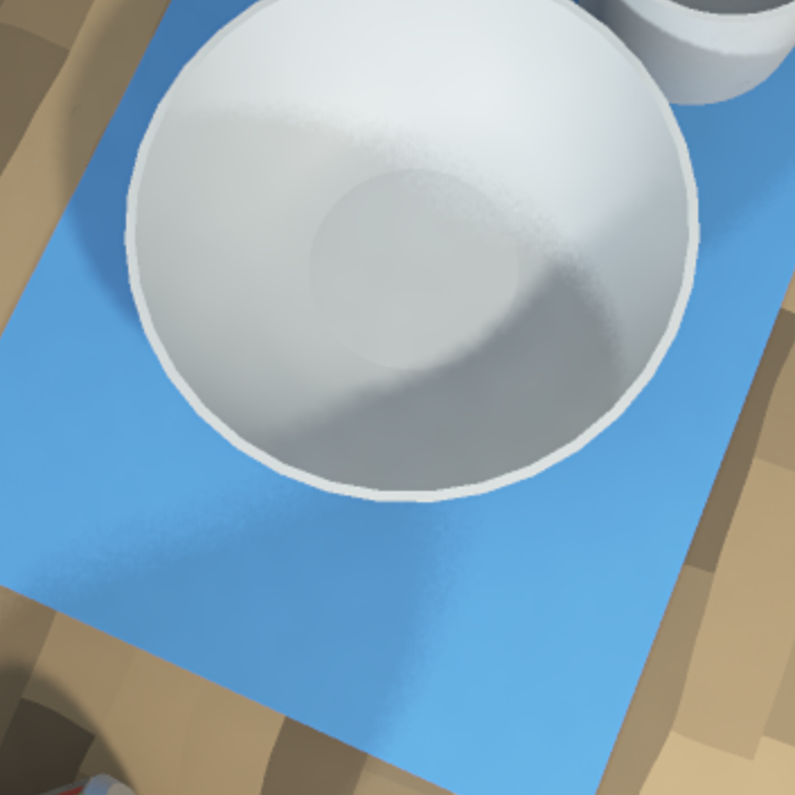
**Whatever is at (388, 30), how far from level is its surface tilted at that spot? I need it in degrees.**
59

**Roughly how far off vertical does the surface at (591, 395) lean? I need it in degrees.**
28

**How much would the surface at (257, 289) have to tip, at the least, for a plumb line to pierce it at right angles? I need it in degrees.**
38

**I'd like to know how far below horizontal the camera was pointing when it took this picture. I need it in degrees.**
78

